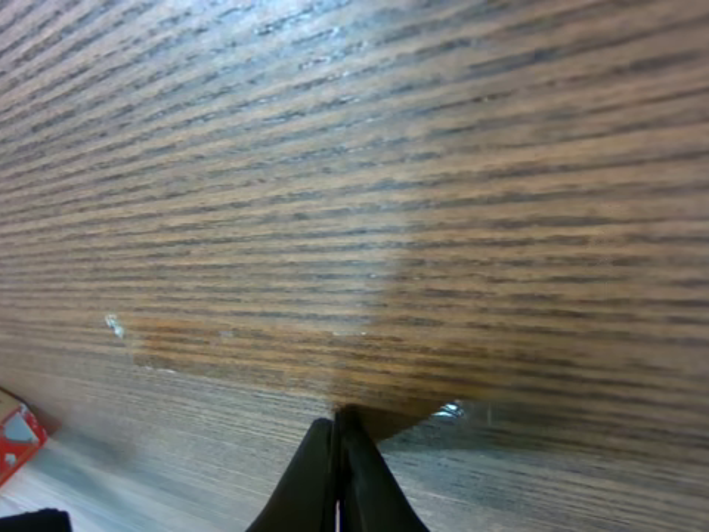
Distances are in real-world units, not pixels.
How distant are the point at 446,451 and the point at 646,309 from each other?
0.047 m

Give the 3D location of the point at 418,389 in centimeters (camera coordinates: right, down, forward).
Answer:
(1.1, 2.0, 8.0)

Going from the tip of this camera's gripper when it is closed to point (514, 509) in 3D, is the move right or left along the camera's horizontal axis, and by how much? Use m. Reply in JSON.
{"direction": "right", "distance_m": 0.033}

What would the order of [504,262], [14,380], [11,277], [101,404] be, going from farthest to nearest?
1. [14,380]
2. [101,404]
3. [11,277]
4. [504,262]

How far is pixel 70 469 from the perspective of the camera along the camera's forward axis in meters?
0.236

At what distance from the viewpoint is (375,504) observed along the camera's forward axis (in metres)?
0.061

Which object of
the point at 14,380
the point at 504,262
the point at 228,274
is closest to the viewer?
the point at 504,262

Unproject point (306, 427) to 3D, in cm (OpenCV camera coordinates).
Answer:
(-1.0, 3.5, 10.4)

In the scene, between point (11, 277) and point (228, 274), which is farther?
point (11, 277)

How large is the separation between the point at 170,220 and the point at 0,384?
17.1 centimetres

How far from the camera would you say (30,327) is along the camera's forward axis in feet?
0.454

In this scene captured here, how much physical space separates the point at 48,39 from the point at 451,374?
0.254 ft

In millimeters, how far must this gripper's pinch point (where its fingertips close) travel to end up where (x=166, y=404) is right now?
60

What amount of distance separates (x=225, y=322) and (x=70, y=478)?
22.6 centimetres

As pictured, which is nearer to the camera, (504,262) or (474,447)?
(504,262)

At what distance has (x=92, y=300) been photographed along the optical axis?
0.111 m

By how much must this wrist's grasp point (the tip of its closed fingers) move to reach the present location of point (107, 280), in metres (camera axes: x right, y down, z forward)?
(-0.051, -0.032, 0.007)

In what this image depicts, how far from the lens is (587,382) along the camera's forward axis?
64 mm

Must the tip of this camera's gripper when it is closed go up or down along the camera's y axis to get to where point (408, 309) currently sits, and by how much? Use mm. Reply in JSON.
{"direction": "up", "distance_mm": 28}

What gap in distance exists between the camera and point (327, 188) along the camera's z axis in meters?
0.063

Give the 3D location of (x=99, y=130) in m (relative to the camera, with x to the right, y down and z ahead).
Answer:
(-0.040, -0.021, 0.074)

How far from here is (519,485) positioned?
0.277ft

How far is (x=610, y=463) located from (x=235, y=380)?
0.072m

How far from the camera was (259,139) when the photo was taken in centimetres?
6.3

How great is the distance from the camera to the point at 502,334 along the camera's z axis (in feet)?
0.214

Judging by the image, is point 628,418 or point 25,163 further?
point 25,163
